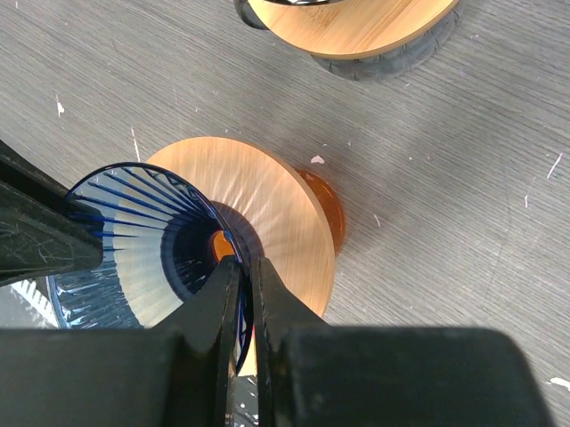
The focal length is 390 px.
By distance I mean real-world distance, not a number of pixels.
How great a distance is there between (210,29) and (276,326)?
0.993 ft

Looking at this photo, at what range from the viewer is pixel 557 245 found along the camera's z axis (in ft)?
0.860

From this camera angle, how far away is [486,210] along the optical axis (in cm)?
27.2

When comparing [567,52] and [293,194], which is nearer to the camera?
[293,194]

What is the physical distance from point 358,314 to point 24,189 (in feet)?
0.822

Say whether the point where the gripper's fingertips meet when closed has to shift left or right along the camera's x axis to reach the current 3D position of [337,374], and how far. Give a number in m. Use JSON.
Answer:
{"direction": "right", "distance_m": 0.020}

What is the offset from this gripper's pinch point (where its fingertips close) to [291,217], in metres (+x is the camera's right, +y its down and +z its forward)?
(0.018, -0.018, 0.020)

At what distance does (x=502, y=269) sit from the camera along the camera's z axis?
274 mm

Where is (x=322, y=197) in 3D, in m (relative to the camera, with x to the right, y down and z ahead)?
(0.028, -0.013, 0.300)

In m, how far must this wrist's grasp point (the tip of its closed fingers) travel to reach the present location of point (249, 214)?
0.032

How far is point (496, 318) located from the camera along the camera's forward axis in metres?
0.280

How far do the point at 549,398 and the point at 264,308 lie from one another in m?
0.282

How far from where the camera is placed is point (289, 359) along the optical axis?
33 millimetres

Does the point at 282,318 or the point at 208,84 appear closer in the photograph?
the point at 282,318

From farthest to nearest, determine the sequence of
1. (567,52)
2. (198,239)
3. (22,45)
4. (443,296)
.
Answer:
(22,45)
(443,296)
(567,52)
(198,239)

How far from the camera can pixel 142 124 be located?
0.353 metres

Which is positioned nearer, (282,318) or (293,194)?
(282,318)

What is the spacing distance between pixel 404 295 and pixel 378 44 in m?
0.189

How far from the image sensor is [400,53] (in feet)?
0.811

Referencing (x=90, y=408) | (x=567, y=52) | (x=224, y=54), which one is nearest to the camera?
(x=90, y=408)

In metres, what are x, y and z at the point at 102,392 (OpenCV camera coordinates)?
(-0.014, 0.014, 0.029)

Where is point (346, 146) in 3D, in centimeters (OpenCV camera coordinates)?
(4.5, -5.1, 29.6)

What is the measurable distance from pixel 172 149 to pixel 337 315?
20.0cm

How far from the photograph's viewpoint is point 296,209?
0.167 metres

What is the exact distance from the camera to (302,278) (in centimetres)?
17.1

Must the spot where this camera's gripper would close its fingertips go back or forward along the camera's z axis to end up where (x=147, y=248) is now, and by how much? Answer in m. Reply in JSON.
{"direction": "forward", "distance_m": 0.028}

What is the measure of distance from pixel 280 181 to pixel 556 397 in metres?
0.256
